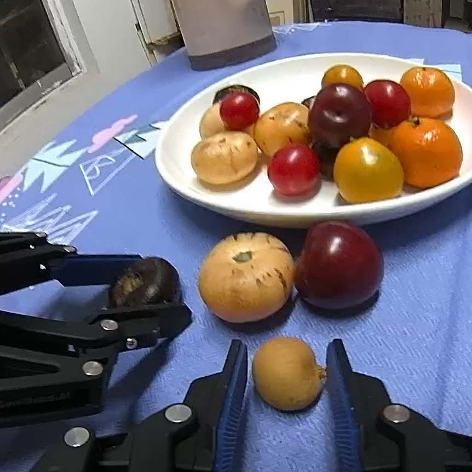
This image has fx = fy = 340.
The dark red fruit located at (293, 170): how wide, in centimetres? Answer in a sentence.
The dark red fruit located at (293, 170) is roughly 3.0 centimetres across.
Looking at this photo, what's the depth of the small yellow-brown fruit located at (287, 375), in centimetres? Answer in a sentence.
The camera sees the small yellow-brown fruit located at (287, 375) at a depth of 11.2 centimetres.
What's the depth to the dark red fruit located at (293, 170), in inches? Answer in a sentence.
The dark red fruit located at (293, 170) has a depth from the camera of 7.3 inches.
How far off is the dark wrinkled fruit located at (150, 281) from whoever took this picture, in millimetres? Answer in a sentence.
The camera is separated from the dark wrinkled fruit located at (150, 281) by 163 millimetres.
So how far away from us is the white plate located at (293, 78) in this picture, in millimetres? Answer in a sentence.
The camera is separated from the white plate located at (293, 78) by 311 millimetres.
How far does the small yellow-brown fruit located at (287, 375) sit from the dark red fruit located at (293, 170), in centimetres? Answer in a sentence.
As the crow flies, the dark red fruit located at (293, 170) to the small yellow-brown fruit located at (287, 375) is 11.8 centimetres.
